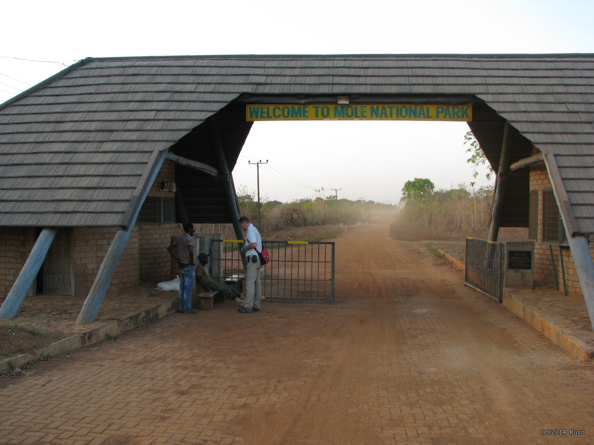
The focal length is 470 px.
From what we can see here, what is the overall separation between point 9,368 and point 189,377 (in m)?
2.18

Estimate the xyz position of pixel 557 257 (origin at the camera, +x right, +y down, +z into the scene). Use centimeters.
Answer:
(597, 80, 1084)

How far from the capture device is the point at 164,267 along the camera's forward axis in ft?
41.1

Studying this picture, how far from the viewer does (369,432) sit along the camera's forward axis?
430 centimetres

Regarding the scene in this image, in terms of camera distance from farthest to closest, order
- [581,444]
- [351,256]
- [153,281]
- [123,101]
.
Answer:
[351,256] > [153,281] > [123,101] > [581,444]

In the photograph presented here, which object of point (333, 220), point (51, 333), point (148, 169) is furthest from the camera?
point (333, 220)

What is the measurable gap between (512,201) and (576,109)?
4508mm

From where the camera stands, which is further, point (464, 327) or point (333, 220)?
point (333, 220)

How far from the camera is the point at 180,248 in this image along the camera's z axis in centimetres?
969

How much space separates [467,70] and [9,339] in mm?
9945

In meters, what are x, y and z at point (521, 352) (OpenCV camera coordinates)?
(3.27, 1.91, 6.89)

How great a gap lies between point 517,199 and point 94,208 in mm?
11143

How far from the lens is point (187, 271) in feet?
31.8

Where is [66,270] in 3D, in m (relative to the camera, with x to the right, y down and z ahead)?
(-4.80, 1.01, 9.81)

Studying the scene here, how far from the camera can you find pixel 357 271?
17.2m

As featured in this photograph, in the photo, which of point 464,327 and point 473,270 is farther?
point 473,270

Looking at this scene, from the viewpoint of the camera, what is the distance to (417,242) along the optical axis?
3056 cm

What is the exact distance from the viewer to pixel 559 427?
14.4 feet

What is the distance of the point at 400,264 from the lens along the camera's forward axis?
19469 mm

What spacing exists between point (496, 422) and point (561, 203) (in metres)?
4.63

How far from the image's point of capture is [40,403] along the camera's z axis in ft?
16.2

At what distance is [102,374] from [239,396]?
191cm

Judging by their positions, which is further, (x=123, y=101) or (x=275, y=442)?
(x=123, y=101)
